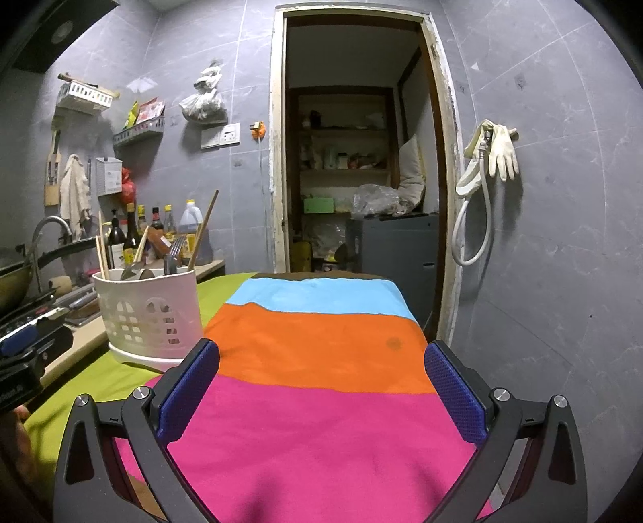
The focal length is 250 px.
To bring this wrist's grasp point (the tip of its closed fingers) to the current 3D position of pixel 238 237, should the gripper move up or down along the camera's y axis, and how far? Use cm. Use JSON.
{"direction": "up", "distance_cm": 15.8}

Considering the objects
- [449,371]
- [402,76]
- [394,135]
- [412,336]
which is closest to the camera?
[449,371]

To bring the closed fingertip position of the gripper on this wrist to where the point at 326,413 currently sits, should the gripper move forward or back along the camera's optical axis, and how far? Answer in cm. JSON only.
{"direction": "forward", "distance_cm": 7.9}

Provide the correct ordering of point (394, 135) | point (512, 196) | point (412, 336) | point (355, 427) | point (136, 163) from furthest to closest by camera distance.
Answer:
point (394, 135) → point (136, 163) → point (512, 196) → point (412, 336) → point (355, 427)

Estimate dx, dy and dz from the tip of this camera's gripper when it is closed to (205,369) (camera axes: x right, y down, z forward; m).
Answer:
(-0.050, 0.007, -0.037)

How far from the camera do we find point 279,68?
756 mm

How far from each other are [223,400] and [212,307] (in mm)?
251

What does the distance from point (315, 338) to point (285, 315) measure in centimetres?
9.3

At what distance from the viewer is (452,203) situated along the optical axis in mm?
874

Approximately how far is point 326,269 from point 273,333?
1618 mm

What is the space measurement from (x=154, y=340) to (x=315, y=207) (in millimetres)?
1881

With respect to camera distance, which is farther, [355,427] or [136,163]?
[136,163]

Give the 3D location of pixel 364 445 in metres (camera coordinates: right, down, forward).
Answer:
(0.038, 0.147, 0.164)

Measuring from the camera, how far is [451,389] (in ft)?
0.25

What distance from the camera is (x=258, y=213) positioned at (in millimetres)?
899

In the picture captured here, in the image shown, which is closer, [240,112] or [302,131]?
[240,112]

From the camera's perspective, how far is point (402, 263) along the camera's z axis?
1.29 m

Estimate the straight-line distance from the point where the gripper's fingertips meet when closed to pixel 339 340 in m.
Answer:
0.23

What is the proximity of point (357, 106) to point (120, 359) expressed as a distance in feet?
7.86

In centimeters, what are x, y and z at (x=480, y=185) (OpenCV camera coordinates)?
(58.2, -29.9, 71.8)

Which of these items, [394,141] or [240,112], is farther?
[394,141]

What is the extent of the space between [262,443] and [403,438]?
12.1 centimetres

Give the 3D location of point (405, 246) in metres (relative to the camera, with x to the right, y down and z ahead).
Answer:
(0.466, -0.121, 1.272)

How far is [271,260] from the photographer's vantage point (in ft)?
3.09

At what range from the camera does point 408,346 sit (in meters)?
0.32

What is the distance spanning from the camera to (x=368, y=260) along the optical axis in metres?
1.28

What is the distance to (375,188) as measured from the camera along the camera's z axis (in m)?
1.40
